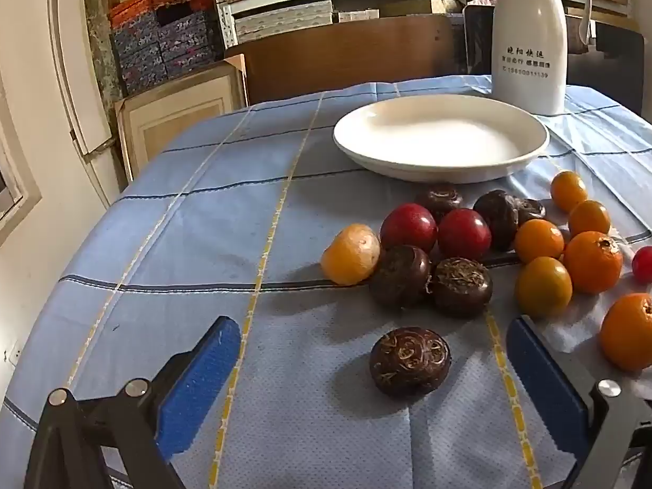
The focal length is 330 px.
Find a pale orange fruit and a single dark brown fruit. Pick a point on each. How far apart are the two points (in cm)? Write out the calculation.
Pale orange fruit: at (351, 254), depth ≈ 20.5 cm
Single dark brown fruit: at (408, 361), depth ≈ 15.1 cm
Difference across the image ≈ 5.8 cm
Depth difference = 20.5 - 15.1 = 5.4 cm
Straight-line distance = √(difference across the image² + depth difference²) = √(5.8² + 5.4²) = 7.9 cm
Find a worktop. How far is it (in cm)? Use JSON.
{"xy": [113, 252], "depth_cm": 28.2}
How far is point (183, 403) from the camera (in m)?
0.07
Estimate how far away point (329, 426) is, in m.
0.14
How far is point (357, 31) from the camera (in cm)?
107.9
